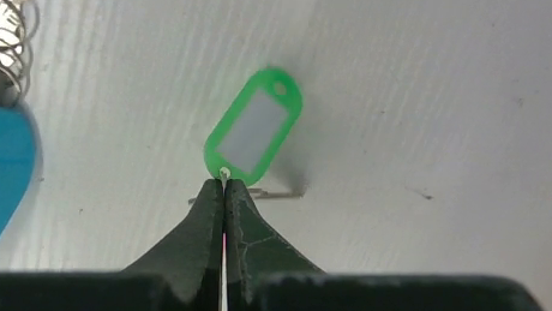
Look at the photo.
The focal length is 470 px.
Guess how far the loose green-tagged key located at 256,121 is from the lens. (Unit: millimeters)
165 millimeters or so.

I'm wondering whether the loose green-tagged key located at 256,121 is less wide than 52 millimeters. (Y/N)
Y

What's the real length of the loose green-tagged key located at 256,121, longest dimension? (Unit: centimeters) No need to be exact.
around 4 centimeters

